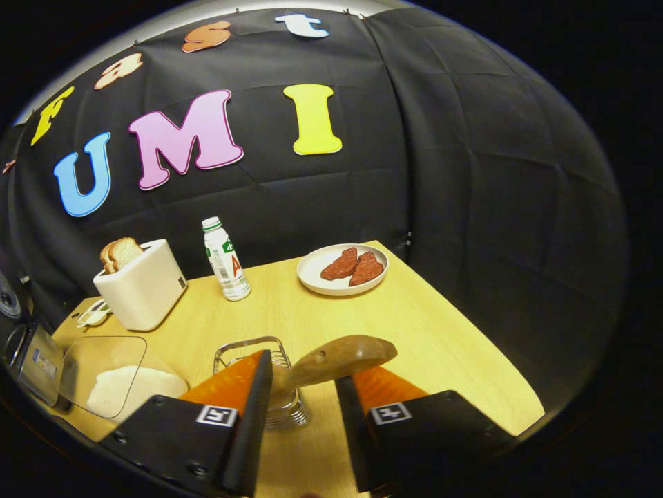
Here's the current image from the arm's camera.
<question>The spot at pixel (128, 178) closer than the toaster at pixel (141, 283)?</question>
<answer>No.</answer>
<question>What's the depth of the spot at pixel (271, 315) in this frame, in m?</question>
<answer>0.396m.</answer>
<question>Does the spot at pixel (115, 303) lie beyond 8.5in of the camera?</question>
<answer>Yes.</answer>
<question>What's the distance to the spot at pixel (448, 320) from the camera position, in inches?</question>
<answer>12.6in.</answer>
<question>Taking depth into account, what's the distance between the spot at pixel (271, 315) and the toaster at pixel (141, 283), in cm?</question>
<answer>29.5cm.</answer>
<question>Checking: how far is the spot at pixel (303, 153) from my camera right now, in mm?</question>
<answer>640mm.</answer>
